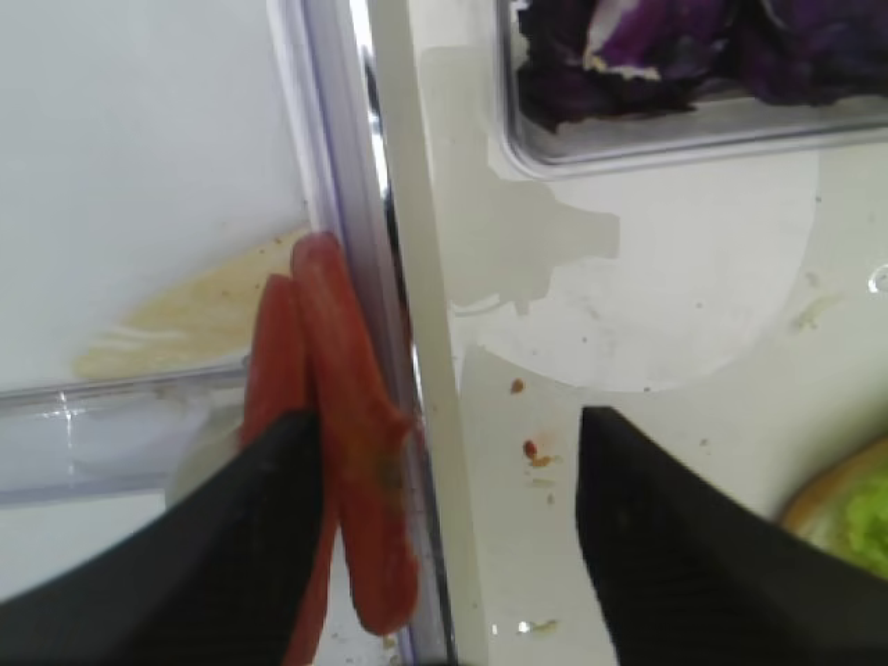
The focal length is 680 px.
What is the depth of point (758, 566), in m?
0.07
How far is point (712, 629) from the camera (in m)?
0.07
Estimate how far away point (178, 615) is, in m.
0.06
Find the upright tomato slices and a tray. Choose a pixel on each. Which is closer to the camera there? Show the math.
Upright tomato slices: pixel (354, 458), depth ≈ 14.0 cm
Tray: pixel (625, 318), depth ≈ 18.3 cm
Compare the depths: 14.0 < 18.3
Answer: upright tomato slices
